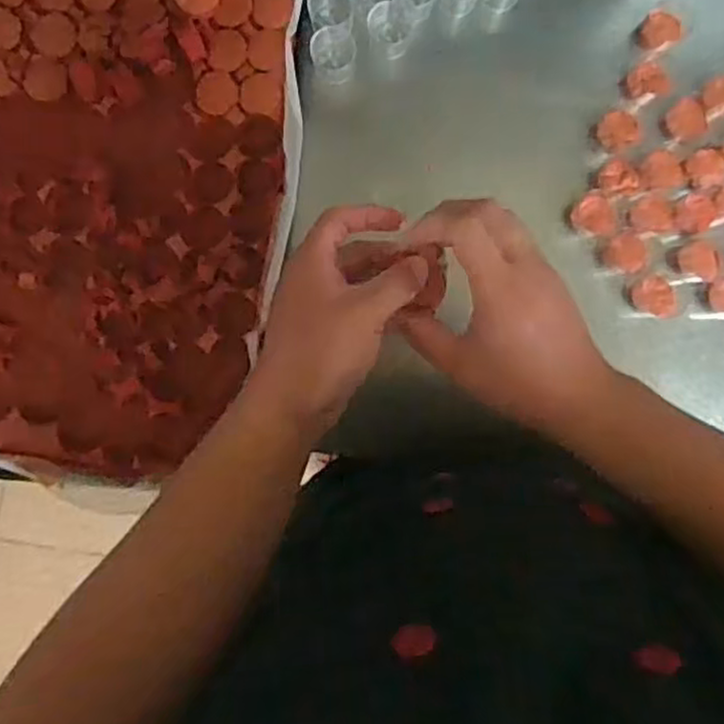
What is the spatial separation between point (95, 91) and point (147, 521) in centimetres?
44.7

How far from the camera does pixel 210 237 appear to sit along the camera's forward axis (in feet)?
2.271

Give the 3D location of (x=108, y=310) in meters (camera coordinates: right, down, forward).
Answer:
(-0.239, -0.056, 0.699)

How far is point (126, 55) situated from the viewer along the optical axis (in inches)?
26.41

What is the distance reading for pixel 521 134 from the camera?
2.361 feet

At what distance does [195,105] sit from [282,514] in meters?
0.429

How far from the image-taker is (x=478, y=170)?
740 mm

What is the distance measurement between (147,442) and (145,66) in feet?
1.171

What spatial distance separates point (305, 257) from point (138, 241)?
1.001 feet

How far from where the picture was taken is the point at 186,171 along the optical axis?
0.689 metres

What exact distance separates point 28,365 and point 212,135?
272 mm

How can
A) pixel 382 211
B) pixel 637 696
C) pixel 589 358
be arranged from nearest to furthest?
pixel 637 696 → pixel 589 358 → pixel 382 211

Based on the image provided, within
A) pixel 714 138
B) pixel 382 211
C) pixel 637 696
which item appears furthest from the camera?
pixel 714 138

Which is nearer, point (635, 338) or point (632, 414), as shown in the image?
point (632, 414)

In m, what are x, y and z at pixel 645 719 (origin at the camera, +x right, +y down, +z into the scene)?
(0.105, 0.125, 0.302)

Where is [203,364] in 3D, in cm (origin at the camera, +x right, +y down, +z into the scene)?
(-14.8, -0.6, 70.2)

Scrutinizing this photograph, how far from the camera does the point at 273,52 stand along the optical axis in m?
0.672

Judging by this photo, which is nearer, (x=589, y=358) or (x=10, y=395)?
(x=589, y=358)

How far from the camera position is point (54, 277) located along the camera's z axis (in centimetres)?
69.6

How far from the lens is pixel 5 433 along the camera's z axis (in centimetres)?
69.3

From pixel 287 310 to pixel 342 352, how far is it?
0.139ft

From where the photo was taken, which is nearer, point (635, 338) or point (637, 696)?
point (637, 696)

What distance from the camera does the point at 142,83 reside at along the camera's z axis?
26.61 inches
